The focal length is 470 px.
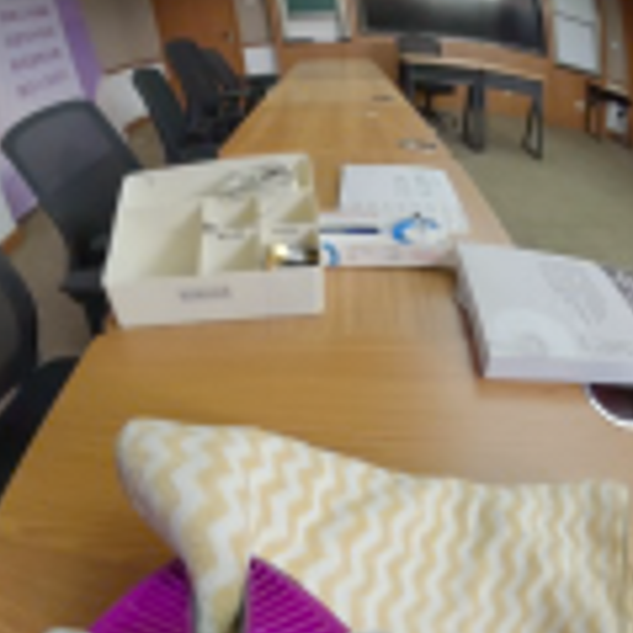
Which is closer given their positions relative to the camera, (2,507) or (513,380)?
(2,507)

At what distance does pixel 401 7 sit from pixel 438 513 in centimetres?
553.8

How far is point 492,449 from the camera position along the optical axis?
324 millimetres

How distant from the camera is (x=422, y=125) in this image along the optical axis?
115.2 cm

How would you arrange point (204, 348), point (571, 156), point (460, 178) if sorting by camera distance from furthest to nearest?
point (571, 156), point (460, 178), point (204, 348)

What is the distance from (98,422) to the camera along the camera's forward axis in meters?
0.352

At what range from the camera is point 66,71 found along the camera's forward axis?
3174 mm

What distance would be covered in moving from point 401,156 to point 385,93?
0.875m

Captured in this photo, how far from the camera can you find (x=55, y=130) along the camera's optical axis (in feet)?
3.538

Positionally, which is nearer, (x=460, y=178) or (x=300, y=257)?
(x=300, y=257)

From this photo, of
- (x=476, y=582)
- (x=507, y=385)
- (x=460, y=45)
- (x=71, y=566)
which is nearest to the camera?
(x=476, y=582)

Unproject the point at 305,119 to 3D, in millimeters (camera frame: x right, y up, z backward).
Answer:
(-8, 542, -1202)

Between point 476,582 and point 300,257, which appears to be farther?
point 300,257

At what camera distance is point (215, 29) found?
14.987ft

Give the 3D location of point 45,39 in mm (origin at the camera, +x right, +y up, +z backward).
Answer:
(-2004, 2382, -2803)

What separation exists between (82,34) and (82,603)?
4661mm

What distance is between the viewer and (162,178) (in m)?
0.506

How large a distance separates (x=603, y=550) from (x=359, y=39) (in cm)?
549.9

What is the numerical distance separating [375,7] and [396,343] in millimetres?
5300

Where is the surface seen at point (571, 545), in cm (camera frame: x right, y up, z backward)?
(16.7, -12.9, -22.9)

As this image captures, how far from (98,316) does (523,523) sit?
0.903 m

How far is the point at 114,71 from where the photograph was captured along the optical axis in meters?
4.049

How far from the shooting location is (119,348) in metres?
0.433
